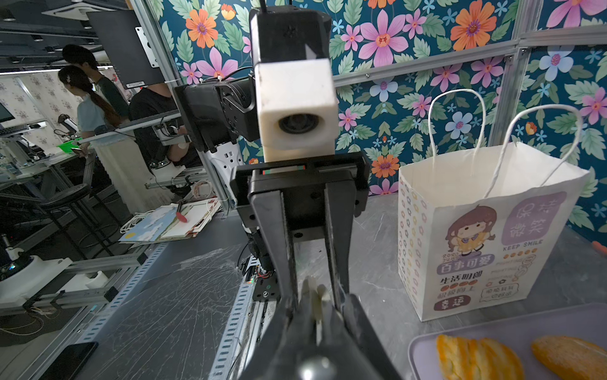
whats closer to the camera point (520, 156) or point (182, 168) point (520, 156)
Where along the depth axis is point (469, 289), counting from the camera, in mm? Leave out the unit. 385
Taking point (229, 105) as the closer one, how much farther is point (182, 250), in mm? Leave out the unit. 450
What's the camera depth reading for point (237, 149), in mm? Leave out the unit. 468
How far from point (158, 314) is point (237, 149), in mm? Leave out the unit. 442
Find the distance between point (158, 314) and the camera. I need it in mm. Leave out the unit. 531
